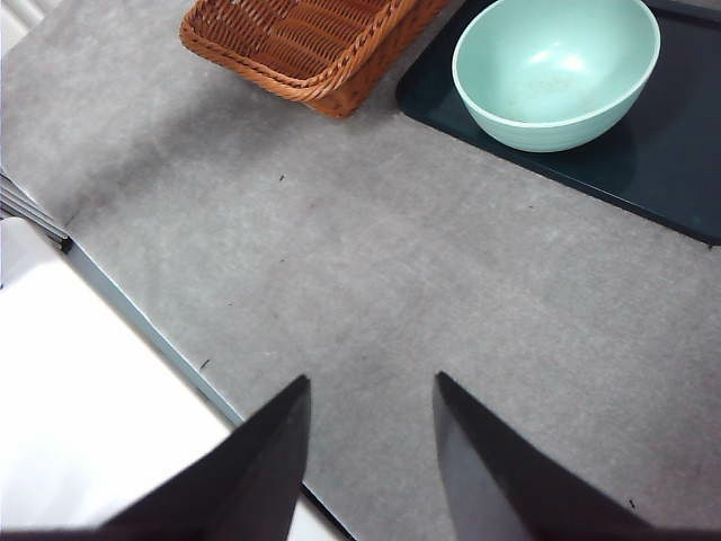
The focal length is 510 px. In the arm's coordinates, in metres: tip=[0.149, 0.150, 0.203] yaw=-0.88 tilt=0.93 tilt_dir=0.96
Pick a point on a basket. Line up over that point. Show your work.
Basket: at (319, 53)
Where the gripper would land: (484, 484)
Gap right in the image ~ -0.103 m
Gap up in the image ~ 0.354 m
Image right, in the arm's axes = (cos(yaw), sin(yaw)) = (cos(-0.88), sin(-0.88)) = (0.637, -0.771)
Image up, in the arm's axes = (-sin(yaw), cos(yaw)) = (0.771, 0.637)
Move = gap right * image right + gap up * image up = -0.103 * (0.637, -0.771) + 0.354 * (0.771, 0.637) = (0.207, 0.305) m
New position = tip + move = (0.149, 0.150) + (0.207, 0.305) = (0.356, 0.455) m
Length of the move = sqrt(0.207**2 + 0.305**2) = 0.369 m
Already lined up (within 0.02 m)? 0.369 >= 0.02, so no
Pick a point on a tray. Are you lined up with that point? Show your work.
Tray: at (651, 166)
Where the gripper would land: (484, 484)
Gap right in the image ~ 0.124 m
Gap up in the image ~ 0.179 m
Image right, in the arm's axes = (cos(yaw), sin(yaw)) = (cos(-0.88), sin(-0.88)) = (0.637, -0.771)
Image up, in the arm's axes = (-sin(yaw), cos(yaw)) = (0.771, 0.637)
Move = gap right * image right + gap up * image up = 0.124 * (0.637, -0.771) + 0.179 * (0.771, 0.637) = (0.217, 0.018) m
New position = tip + move = (0.149, 0.150) + (0.217, 0.018) = (0.366, 0.168) m
Length of the move = sqrt(0.217**2 + 0.018**2) = 0.218 m
Lined up (within 0.02 m)? 0.218 >= 0.02, so no
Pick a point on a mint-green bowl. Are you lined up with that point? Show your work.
Mint-green bowl: at (549, 72)
Where the gripper would land: (484, 484)
Gap right in the image ~ 0.077 m
Gap up in the image ~ 0.269 m
Image right, in the arm's axes = (cos(yaw), sin(yaw)) = (cos(-0.88), sin(-0.88)) = (0.637, -0.771)
Image up, in the arm's axes = (-sin(yaw), cos(yaw)) = (0.771, 0.637)
Move = gap right * image right + gap up * image up = 0.077 * (0.637, -0.771) + 0.269 * (0.771, 0.637) = (0.256, 0.112) m
New position = tip + move = (0.149, 0.150) + (0.256, 0.112) = (0.405, 0.262) m
Length of the move = sqrt(0.256**2 + 0.112**2) = 0.279 m
Lined up (within 0.02 m)? 0.279 >= 0.02, so no
